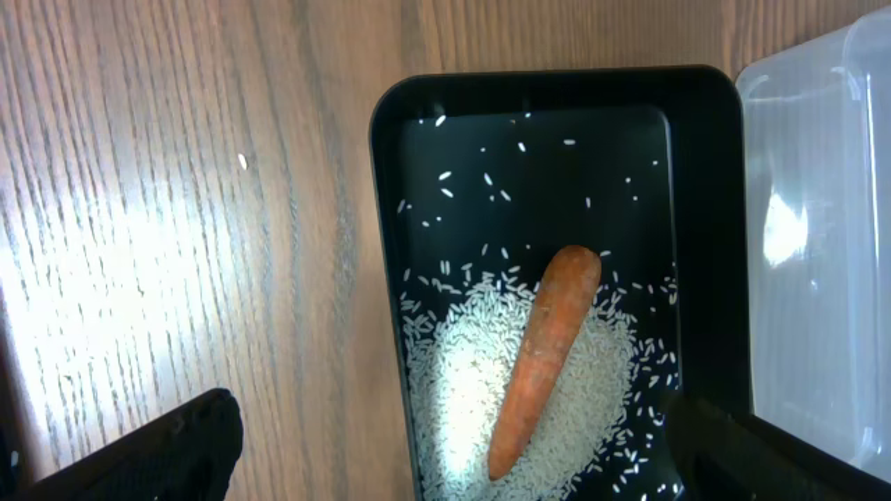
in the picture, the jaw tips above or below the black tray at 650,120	below
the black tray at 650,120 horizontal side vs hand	right
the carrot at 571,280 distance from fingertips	14 cm
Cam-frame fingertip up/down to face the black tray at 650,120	up
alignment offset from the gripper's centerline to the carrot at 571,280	6 cm right; 4 cm down
